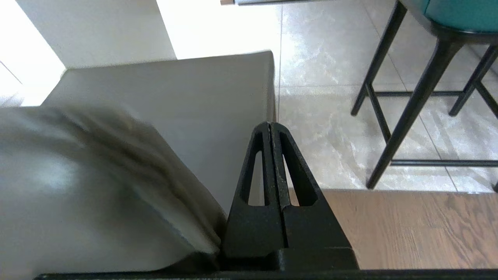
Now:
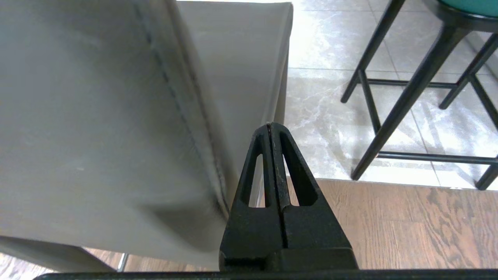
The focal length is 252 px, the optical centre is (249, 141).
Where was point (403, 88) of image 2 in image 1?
[409, 98]
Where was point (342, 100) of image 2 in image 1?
[352, 113]
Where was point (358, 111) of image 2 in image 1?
[368, 123]
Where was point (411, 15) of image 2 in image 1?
[413, 29]
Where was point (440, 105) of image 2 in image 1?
[450, 113]
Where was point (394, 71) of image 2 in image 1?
[401, 83]
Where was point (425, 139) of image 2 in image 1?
[437, 146]
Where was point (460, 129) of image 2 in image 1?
[473, 134]
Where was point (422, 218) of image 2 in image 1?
[441, 224]
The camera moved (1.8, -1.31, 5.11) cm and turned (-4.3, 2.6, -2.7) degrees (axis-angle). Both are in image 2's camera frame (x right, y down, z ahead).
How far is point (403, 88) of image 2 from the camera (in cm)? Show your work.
Same point in image 1: (409, 98)
Lens distortion: small
Corrected for the turn = (409, 98) rotated by (4.3, -2.6, 2.7) degrees = (398, 87)
Disparity in x = 398 − 403 = -5 px, too small to triangulate
Depth by eye ≈ 111.6 cm
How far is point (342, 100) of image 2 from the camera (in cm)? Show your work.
Same point in image 1: (352, 113)
Lens distortion: small
Corrected for the turn = (352, 113) rotated by (4.3, -2.6, 2.7) degrees = (342, 99)
Disparity in y = 99 − 100 = -1 px, too small to triangulate
Depth by eye ≈ 106.9 cm
